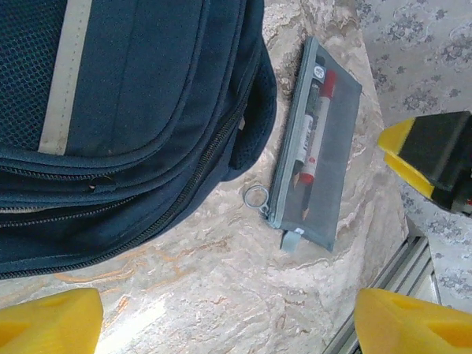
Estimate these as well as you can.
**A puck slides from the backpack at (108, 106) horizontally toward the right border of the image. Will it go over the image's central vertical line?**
yes

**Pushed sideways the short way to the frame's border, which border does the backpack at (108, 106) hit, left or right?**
left

